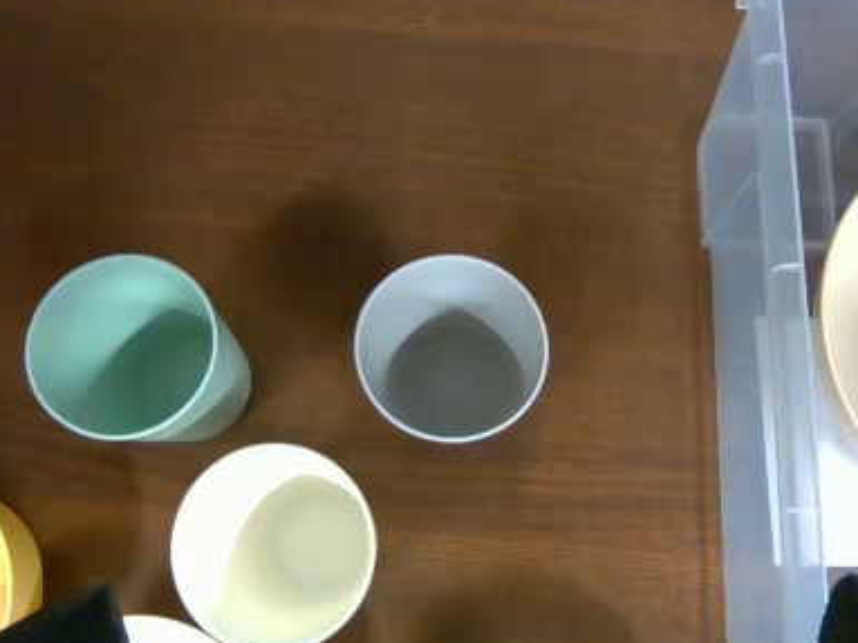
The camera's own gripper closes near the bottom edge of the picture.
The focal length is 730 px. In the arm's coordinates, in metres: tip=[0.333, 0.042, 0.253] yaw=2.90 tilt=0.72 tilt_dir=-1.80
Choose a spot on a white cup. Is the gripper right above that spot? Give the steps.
White cup: pixel (449, 346)
Spot straight below the gripper: (484, 573)
Offset right in the picture ≈ -0.019 m
Offset up in the picture ≈ 0.112 m
Picture right, in the arm's axes = (cos(yaw), sin(yaw)) = (cos(2.90), sin(2.90)) = (-0.971, 0.239)
Picture up, in the arm's axes = (-sin(yaw), cos(yaw)) = (-0.239, -0.971)
Move = offset right × picture right + offset up × picture up = -0.019 × (-0.971, 0.239) + 0.112 × (-0.239, -0.971) = (-0.008, -0.113) m
Target = tip + move = (0.333, 0.042) + (-0.008, -0.113) = (0.325, -0.071) m
Distance to move = √((-0.008)² + (-0.113)²) = 0.113 m
Lined up (within 0.02 m)? 0.113 ≥ 0.02, so no
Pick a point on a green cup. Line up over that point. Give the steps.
Green cup: pixel (135, 361)
Spot straight below the gripper: (484, 573)
Offset right in the picture ≈ -0.174 m
Offset up in the picture ≈ 0.099 m
Picture right, in the arm's axes = (cos(yaw), sin(yaw)) = (cos(2.90), sin(2.90)) = (-0.971, 0.239)
Picture up, in the arm's axes = (-sin(yaw), cos(yaw)) = (-0.239, -0.971)
Move = offset right × picture right + offset up × picture up = -0.174 × (-0.971, 0.239) + 0.099 × (-0.239, -0.971) = (0.145, -0.138) m
Target = tip + move = (0.333, 0.042) + (0.145, -0.138) = (0.478, -0.096) m
Distance to move = √(0.145² + (-0.138)²) = 0.200 m
Lined up already (within 0.02 m)? 0.200 ≥ 0.02, so no
